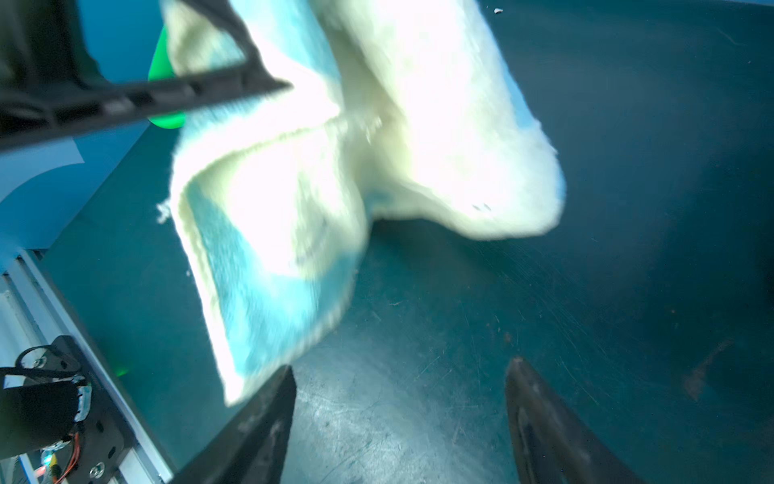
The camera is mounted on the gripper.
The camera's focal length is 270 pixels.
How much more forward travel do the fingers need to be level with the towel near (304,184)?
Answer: Approximately 6.0 cm.
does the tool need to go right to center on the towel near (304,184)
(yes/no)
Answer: No.
